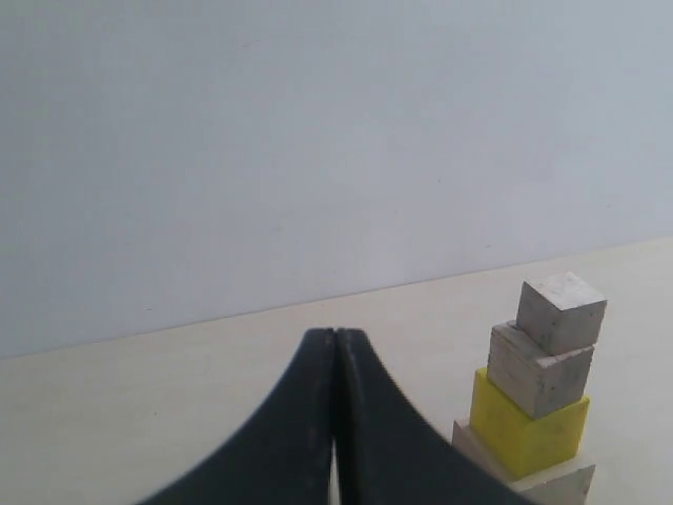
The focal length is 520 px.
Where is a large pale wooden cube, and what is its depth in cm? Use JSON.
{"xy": [543, 383], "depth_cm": 36.4}
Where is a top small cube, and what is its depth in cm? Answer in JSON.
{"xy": [562, 310], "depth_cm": 34.9}
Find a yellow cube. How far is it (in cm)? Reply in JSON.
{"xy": [529, 444], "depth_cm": 38.9}
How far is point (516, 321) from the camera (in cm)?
39.4
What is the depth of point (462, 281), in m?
0.796
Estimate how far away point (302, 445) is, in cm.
7.1
